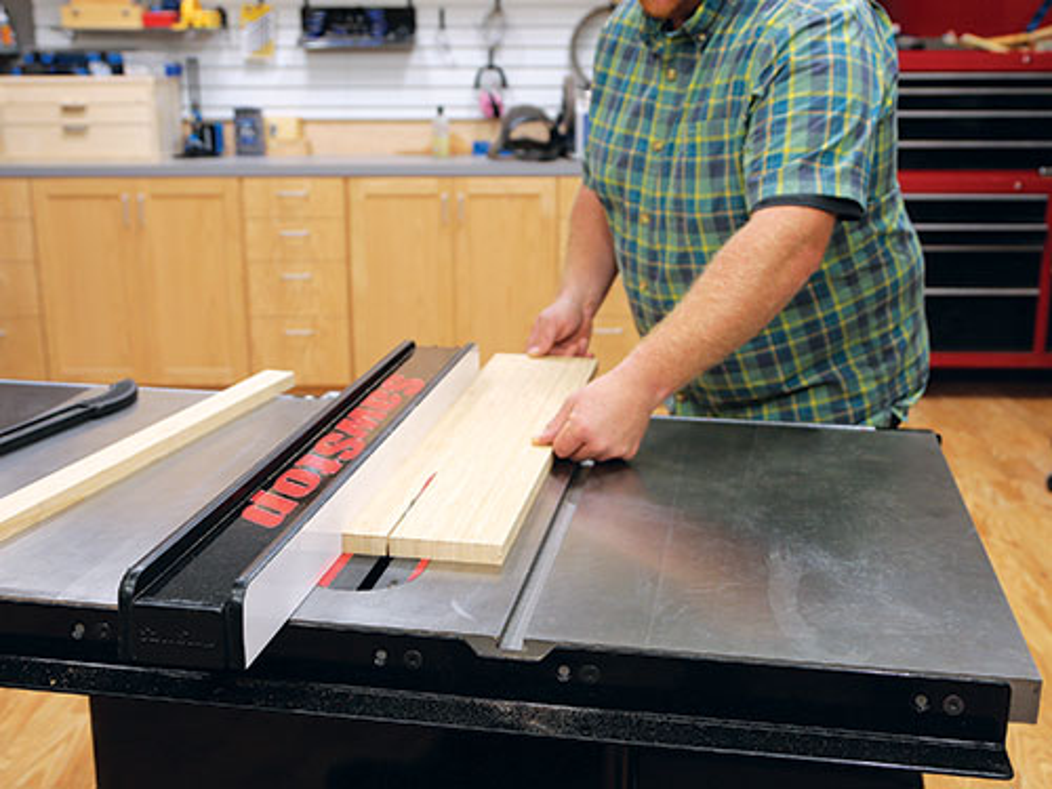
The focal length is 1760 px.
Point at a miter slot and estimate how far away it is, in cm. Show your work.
Location: (543, 569)
Edge pixels: (512, 651), (581, 466)
Apparent size = √((581 - 512)² + (651 - 466)²) = 197 px
Actual size ≈ 20.2 cm
Depth = focal length · actual size / apparent size = 1760 · 20.2 / 197 = 180.5 cm
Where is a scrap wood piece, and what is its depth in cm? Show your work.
Location: (474, 468)
Edge pixels: (396, 554), (571, 358)
Apparent size = √((571 - 396)² + (554 - 358)²) = 263 px
Actual size ≈ 30.0 cm
Depth = focal length · actual size / apparent size = 1760 · 30.0 / 263 = 200.8 cm
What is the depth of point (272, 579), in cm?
169.4
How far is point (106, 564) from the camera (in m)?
1.826
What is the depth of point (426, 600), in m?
1.761
